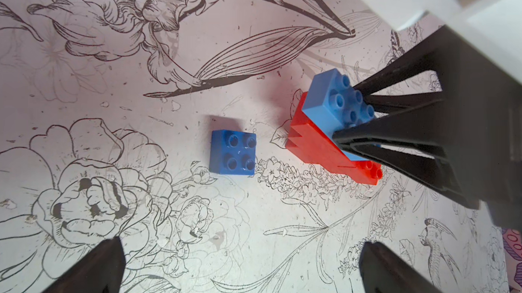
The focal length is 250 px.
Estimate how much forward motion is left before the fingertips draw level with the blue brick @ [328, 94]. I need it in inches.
3.6
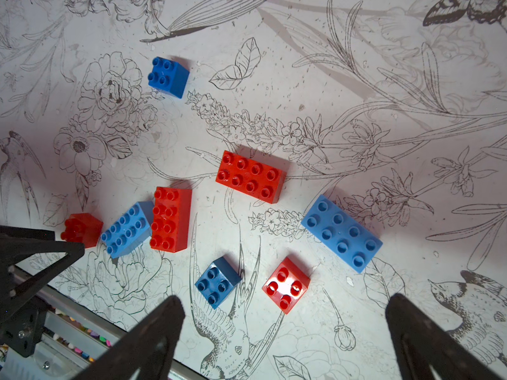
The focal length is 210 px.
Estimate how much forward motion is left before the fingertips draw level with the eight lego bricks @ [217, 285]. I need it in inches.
3.3
